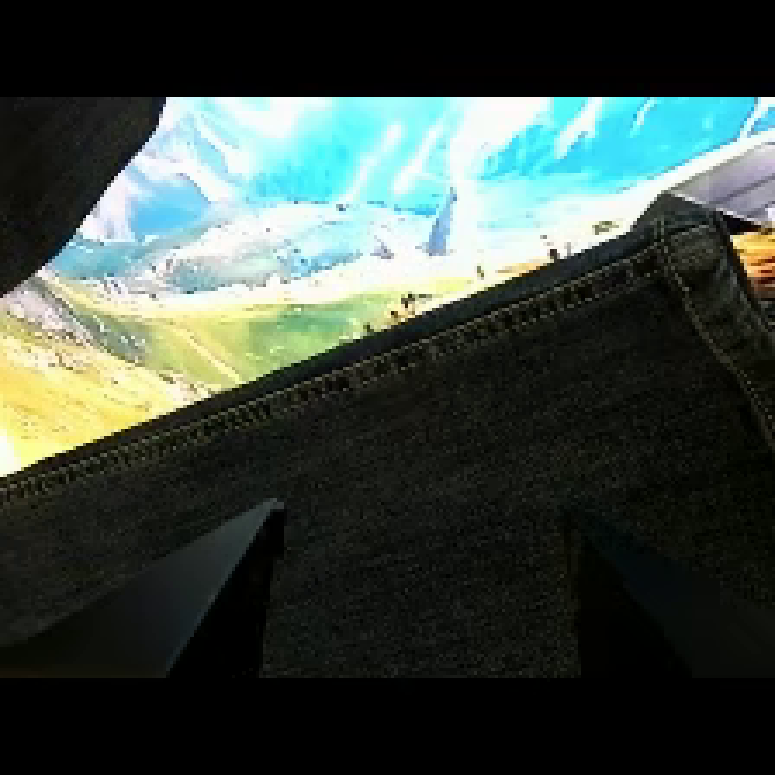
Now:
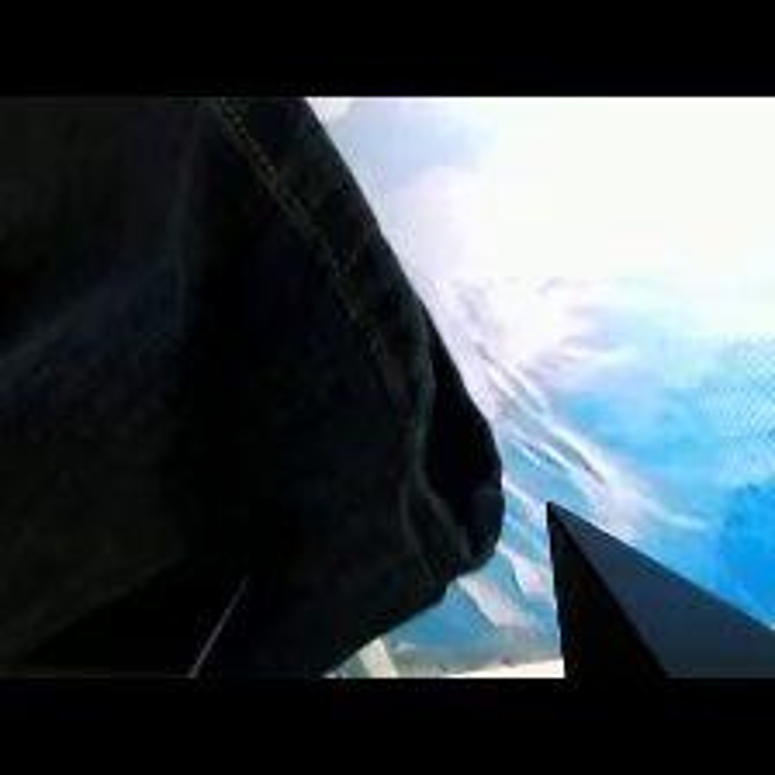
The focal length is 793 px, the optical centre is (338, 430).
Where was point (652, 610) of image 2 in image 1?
on the gripper
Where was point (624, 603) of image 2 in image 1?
on the gripper
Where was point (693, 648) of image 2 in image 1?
on the gripper
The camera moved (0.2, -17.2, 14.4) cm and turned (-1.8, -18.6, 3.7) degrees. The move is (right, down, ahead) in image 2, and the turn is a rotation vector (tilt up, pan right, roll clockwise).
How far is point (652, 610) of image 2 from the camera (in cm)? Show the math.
Match in image 1: it moves with the camera, so can't triangulate
Depth by eye ≈ 11.6 cm
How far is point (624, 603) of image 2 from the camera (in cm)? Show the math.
Match in image 1: it moves with the camera, so can't triangulate
Depth by eye ≈ 12.2 cm
